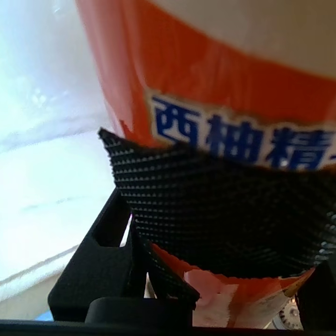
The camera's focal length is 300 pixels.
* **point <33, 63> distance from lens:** 378 mm
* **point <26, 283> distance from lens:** 620 mm
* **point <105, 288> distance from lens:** 78 mm
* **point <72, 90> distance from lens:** 412 mm
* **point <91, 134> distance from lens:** 461 mm
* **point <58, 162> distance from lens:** 473 mm
